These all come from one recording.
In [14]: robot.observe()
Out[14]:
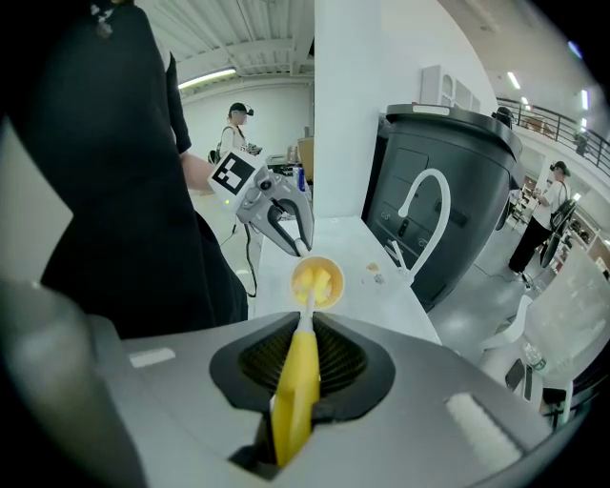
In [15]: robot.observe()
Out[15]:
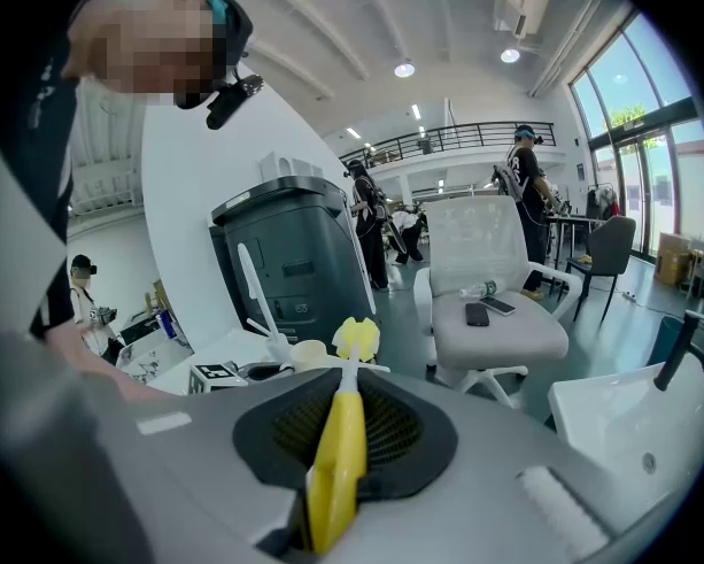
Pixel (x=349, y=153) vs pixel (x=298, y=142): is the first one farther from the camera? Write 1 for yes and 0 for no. 1
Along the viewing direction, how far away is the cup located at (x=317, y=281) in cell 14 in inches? approx. 7.7 in
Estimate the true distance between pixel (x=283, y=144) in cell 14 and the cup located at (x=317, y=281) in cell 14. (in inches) approx. 158.8 in
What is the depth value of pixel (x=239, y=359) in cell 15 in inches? approx. 19.5 in
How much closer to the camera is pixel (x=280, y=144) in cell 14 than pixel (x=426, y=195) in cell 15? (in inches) 76.6 in
